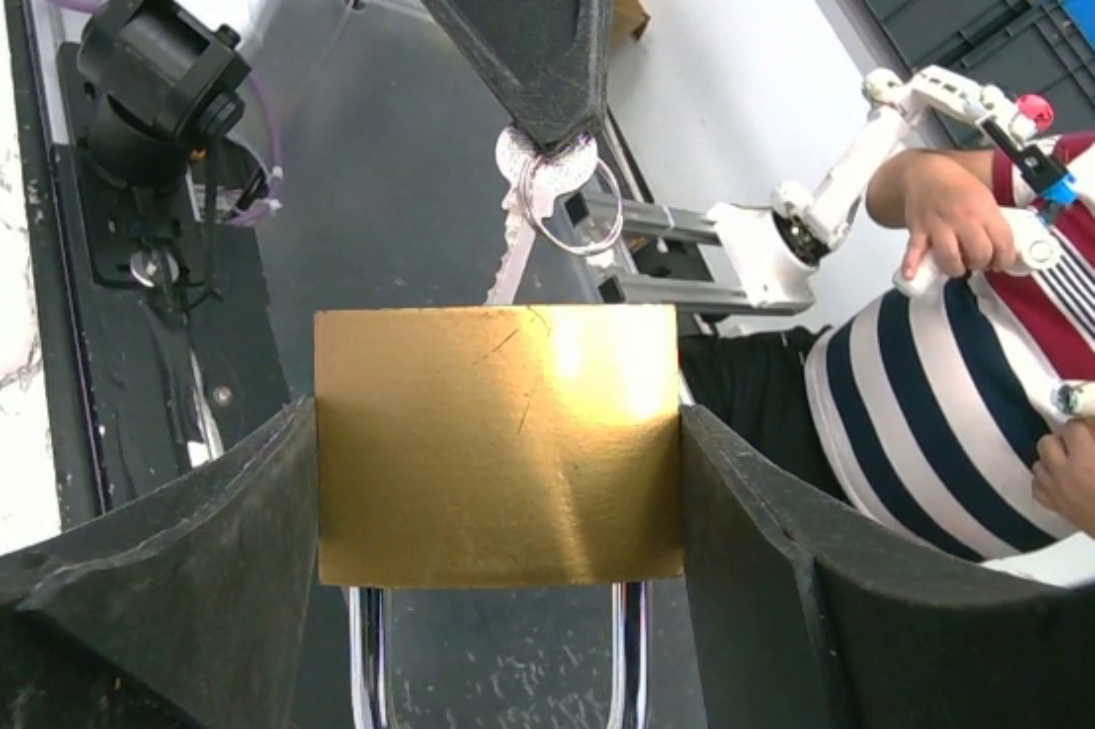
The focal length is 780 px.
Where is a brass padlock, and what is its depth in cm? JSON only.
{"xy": [503, 439], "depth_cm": 13.4}
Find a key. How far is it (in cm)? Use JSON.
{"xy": [560, 176], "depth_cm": 15.2}
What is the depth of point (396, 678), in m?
0.48
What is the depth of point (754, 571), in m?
0.09
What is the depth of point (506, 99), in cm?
14.5
